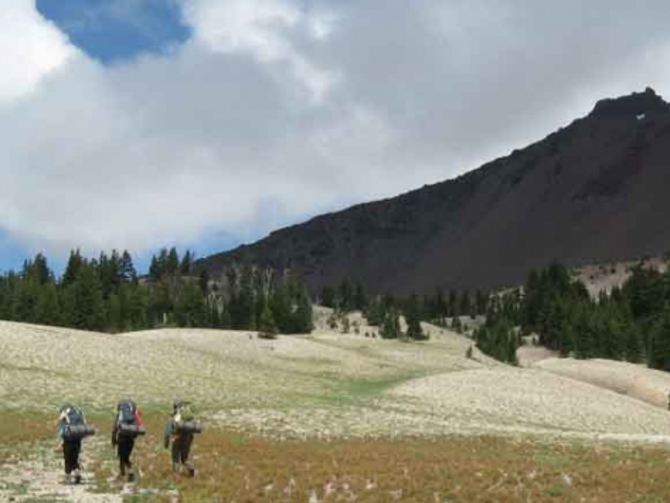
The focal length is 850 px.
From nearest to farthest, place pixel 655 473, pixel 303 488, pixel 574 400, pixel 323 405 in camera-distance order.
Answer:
pixel 303 488
pixel 655 473
pixel 323 405
pixel 574 400

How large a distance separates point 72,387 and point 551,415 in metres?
35.6

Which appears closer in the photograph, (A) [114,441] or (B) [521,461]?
(A) [114,441]

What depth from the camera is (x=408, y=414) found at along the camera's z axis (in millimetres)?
57867

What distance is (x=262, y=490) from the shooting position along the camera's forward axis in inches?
919

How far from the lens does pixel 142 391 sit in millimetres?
57759

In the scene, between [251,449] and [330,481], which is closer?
[330,481]

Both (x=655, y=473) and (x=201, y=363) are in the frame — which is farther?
(x=201, y=363)

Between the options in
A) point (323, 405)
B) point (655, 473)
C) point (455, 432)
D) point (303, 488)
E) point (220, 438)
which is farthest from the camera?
point (323, 405)

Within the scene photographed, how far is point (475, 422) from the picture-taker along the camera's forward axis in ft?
184

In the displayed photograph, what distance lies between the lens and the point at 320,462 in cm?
2977

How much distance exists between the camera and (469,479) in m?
26.7

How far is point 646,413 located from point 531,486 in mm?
50932

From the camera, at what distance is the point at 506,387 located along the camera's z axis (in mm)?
77155

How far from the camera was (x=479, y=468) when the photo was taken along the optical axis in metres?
29.8

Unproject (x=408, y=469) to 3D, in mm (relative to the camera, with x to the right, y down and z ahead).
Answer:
(2507, 7433, 28676)

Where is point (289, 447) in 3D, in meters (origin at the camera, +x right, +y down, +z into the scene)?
(-1.90, 8.21, 35.33)

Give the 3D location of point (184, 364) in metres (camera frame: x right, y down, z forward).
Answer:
(-13.39, 10.14, 75.38)

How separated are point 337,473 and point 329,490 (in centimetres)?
302

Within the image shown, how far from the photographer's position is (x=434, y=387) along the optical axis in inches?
2966

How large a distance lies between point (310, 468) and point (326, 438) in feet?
41.0

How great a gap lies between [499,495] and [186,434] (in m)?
9.54

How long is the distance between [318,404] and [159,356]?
1029 inches
